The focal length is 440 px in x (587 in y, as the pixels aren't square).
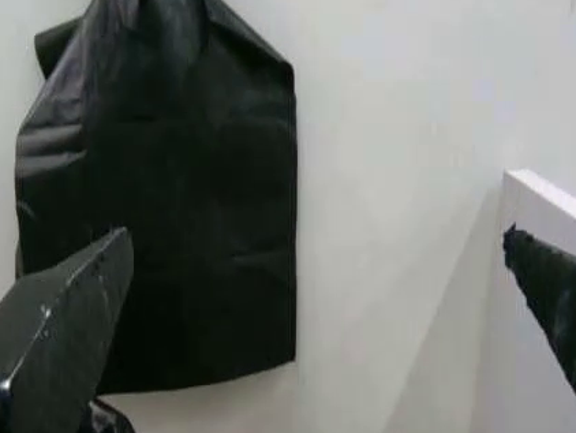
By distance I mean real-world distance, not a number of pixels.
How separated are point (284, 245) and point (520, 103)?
32.2 cm

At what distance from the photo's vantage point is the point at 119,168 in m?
0.469

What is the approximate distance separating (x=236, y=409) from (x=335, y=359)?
0.491 ft

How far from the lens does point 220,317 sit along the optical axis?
54.3 cm

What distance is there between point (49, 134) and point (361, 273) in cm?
39.4

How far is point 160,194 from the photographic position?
0.483m

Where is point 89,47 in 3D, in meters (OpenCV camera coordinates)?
(-0.210, -0.133, 0.460)

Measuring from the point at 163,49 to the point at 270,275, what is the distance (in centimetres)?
23.1

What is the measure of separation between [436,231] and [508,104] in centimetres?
14.5

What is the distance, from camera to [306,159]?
0.558 m

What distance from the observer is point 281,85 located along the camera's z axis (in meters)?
0.511

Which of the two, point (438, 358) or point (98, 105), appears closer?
point (98, 105)

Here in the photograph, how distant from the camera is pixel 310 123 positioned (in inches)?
21.61

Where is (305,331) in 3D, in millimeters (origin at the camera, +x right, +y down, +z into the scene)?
(23, 118, 604)

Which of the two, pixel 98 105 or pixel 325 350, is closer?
pixel 98 105

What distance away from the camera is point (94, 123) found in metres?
0.461

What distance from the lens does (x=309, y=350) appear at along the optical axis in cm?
61.0

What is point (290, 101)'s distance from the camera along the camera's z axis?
516 mm

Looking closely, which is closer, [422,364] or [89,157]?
[89,157]

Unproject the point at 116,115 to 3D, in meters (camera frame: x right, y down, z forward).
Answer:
(-0.180, -0.079, 0.459)

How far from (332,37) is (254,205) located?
17.5cm
